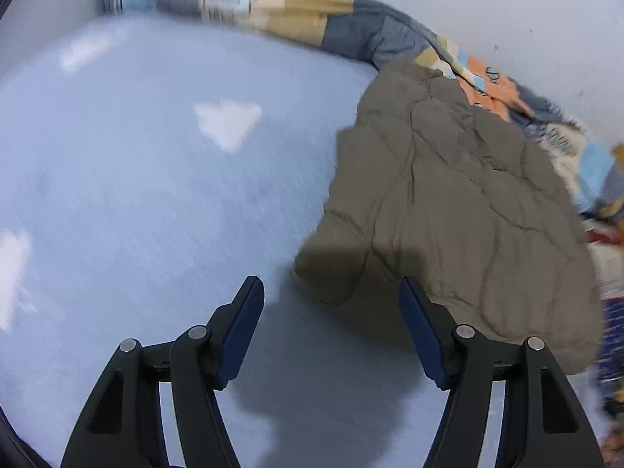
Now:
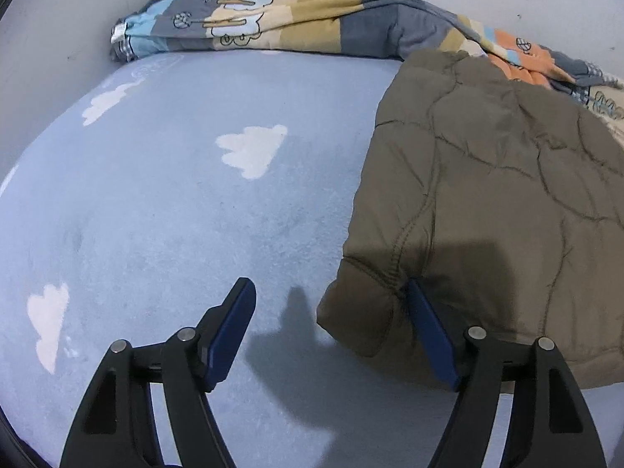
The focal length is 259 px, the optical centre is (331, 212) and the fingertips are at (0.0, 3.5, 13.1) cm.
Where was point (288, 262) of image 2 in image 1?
[253, 227]
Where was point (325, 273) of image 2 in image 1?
[286, 241]
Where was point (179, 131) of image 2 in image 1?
[158, 91]
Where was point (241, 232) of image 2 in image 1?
[212, 195]
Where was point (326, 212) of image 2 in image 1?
[290, 188]
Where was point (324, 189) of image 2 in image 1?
[290, 168]
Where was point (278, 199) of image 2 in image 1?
[248, 170]
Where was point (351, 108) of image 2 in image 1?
[322, 100]
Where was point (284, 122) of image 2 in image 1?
[259, 102]
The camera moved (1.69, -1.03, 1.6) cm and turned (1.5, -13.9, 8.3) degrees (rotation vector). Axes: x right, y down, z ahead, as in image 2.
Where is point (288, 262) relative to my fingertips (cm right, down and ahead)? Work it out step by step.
Match in image 1: (253, 227)
Lens distortion: small
With the camera's turn undone = (253, 227) rotated by (-1.5, 13.9, -8.3) degrees = (321, 239)
Disparity in x = 321 - 288 = 33 px
Pixels from centre = 321 - 331 = -10 px
Depth = (focal length * move right - pixels from centre * move ahead) / disparity = (259 * 1.69 - (-10) * 1.6) / 33 = (437.71 - (-16)) / 33 = 453.71 / 33 = 13.7 cm
Right of the camera = (x - centre x) * depth / focal length = (288 - 331) * 13.7 / 259 = -2.3 cm
Down from the camera = (y - centre y) * depth / focal length = (262 - 212) * 13.7 / 259 = 2.6 cm
From the fingertips = (right, down, depth) - fingertips = (-2.3, 2.6, 13.7) - (0.0, 3.5, 13.1) = (-2.3, -0.9, 0.6) cm
Would closing now pinch that exact spot? maybe
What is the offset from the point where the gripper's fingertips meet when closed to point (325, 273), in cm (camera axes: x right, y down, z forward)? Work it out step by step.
Match in image 1: (286, 241)
Lens distortion: small
With the camera's turn undone = (286, 241) rotated by (-1.5, 13.9, -8.3) degrees = (354, 249)
Disparity in x = 354 - 325 = 29 px
Pixels from centre = 354 - 331 = 23 px
Depth = (focal length * move right - pixels from centre * move ahead) / disparity = (259 * 1.69 - 23 * 1.6) / 29 = (437.71 - 36.8) / 29 = 400.91 / 29 = 13.8 cm
Right of the camera = (x - centre x) * depth / focal length = (325 - 331) * 13.8 / 259 = -0.3 cm
Down from the camera = (y - centre y) * depth / focal length = (273 - 212) * 13.8 / 259 = 3.3 cm
From the fingertips = (right, down, depth) - fingertips = (-0.3, 3.3, 13.8) - (0.0, 3.5, 13.1) = (-0.3, -0.2, 0.7) cm
Would closing now pinch that exact spot? maybe
